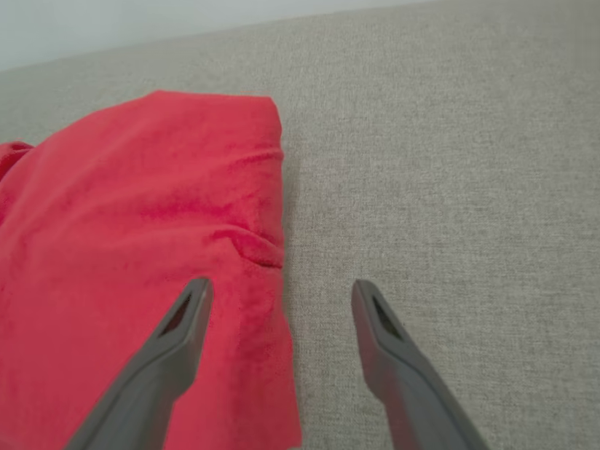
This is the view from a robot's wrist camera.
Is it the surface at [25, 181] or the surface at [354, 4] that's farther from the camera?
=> surface at [354, 4]
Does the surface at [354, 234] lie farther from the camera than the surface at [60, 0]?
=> No
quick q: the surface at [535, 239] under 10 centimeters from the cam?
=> No
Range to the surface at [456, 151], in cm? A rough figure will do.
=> 21
